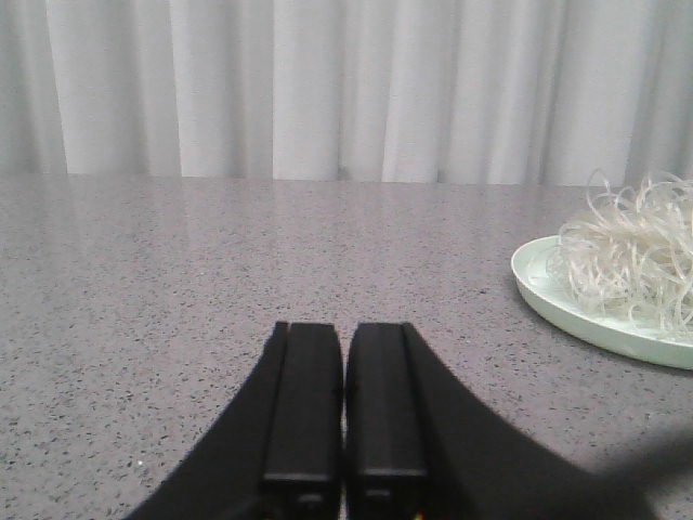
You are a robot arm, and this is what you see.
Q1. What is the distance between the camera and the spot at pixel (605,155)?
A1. Roughly 70.4 centimetres.

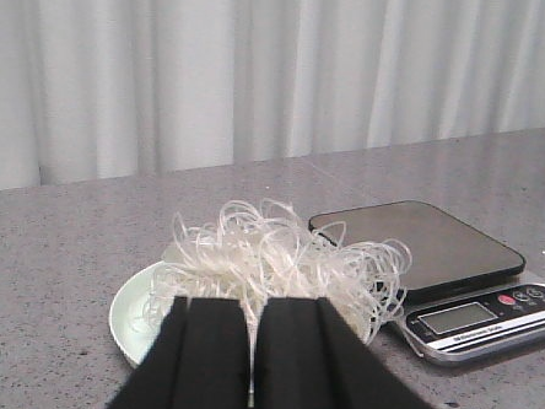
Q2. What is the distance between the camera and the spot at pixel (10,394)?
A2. Roughly 36.8 centimetres.

